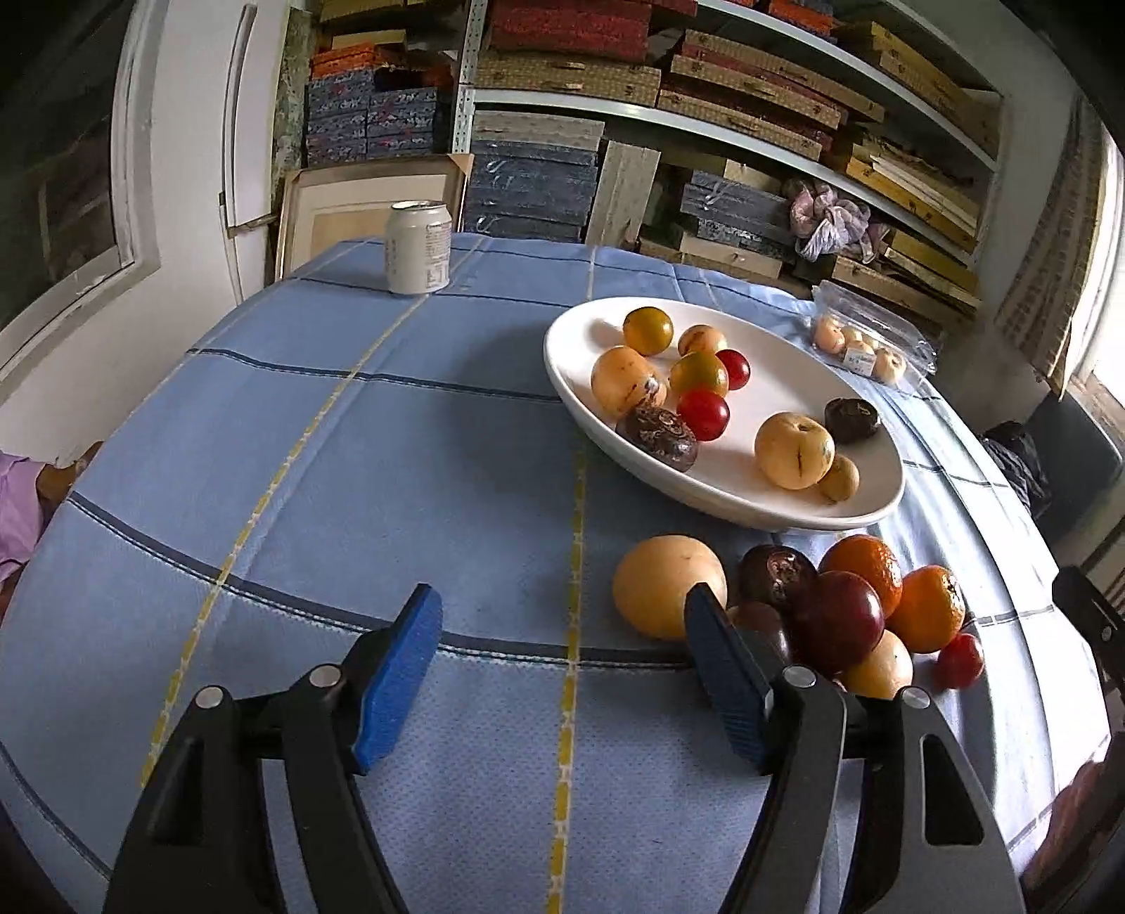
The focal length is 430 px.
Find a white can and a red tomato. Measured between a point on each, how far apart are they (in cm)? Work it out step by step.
White can: at (420, 226), depth ~ 32.1 cm
Red tomato: at (704, 410), depth ~ 23.2 cm
Gap across the image ~ 27.7 cm
Depth gap = 32.1 - 23.2 = 8.9 cm
Straight-line distance = sqrt(gap across the image**2 + depth gap**2) = sqrt(27.7**2 + 8.9**2) = 29.1 cm
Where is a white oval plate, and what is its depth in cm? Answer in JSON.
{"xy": [595, 331], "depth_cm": 30.5}
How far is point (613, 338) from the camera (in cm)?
31.2
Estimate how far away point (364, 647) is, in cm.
8.4
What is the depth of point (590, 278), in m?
0.464
